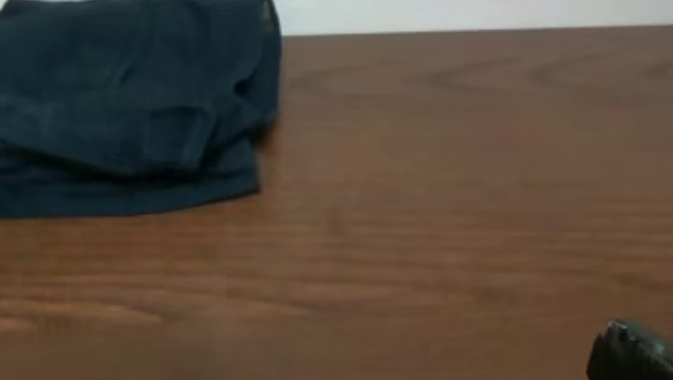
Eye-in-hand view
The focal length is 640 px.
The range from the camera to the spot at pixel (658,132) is 48.2 cm.
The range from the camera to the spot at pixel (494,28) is 62.4 cm.
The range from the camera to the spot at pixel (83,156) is 35.4 cm.
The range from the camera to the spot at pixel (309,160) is 43.4 cm.
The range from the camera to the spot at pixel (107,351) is 30.1 cm.
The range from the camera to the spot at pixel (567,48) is 59.6 cm.
